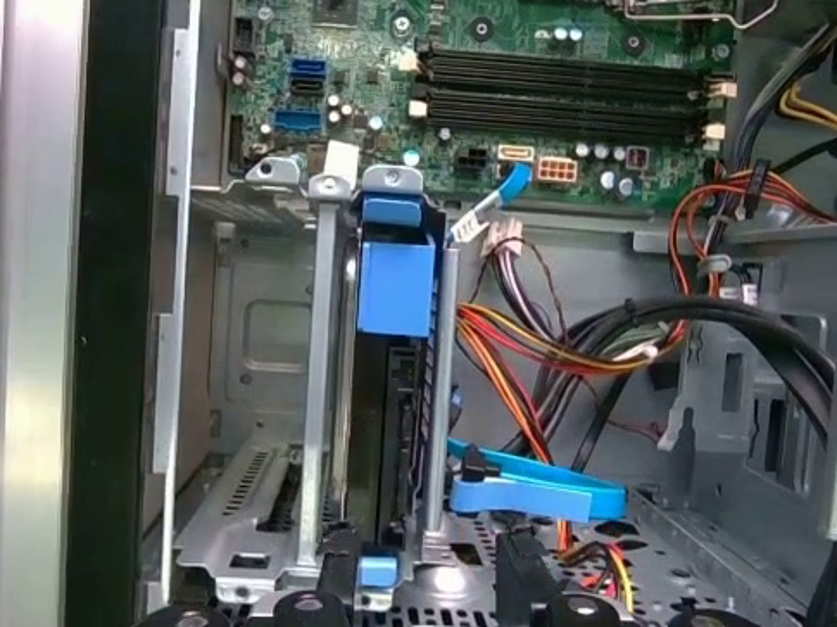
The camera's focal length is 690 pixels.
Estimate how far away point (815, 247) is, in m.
0.265
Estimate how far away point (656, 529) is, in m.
0.311
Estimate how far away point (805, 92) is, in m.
0.345
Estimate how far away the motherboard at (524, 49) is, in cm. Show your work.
Actual size ~ 24.5 cm
Endpoints: (230, 49), (732, 49)
Size in the image = 732 - 230 = 502 px
Distance from the camera = focal length * actual size / size in the image = 690 * 24.5 / 502 = 33.7 cm
